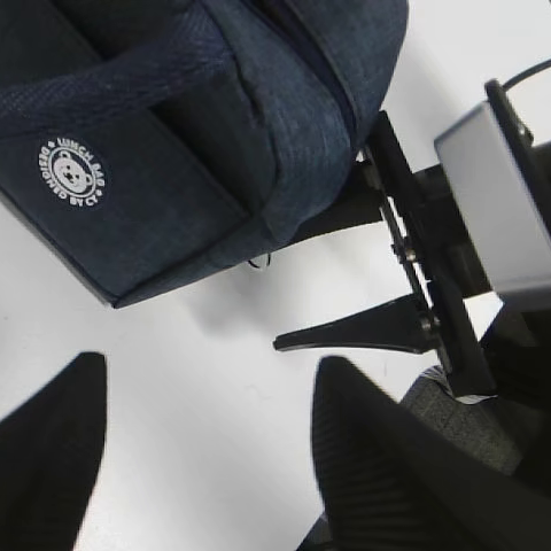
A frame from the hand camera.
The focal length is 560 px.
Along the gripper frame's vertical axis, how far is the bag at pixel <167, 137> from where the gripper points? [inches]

Up 1.6 in.

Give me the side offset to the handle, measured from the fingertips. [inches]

Left 0.7 in.

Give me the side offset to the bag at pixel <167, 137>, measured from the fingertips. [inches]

Left 0.7 in.

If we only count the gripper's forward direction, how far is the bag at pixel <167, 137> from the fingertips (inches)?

4.2 in.

